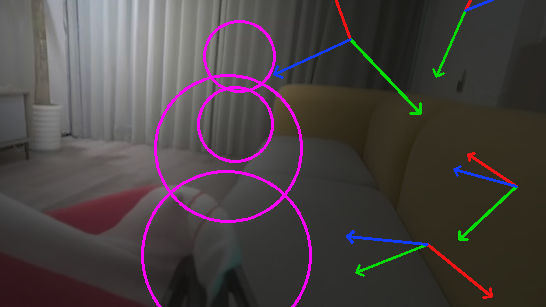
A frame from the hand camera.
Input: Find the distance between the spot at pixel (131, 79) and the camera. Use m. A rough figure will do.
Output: 4.0 meters
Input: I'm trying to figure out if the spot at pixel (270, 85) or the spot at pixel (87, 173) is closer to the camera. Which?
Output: the spot at pixel (87, 173)
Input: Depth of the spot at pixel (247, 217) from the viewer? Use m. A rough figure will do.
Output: 1.1 meters
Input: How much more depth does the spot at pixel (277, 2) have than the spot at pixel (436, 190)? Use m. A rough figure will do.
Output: 2.6 meters
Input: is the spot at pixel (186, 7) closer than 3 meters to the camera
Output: no
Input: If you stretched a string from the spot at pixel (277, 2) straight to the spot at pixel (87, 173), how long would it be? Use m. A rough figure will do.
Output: 2.1 meters
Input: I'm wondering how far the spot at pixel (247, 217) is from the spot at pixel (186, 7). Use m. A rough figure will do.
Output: 3.2 meters
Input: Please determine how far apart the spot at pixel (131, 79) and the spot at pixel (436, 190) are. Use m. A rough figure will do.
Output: 3.4 meters
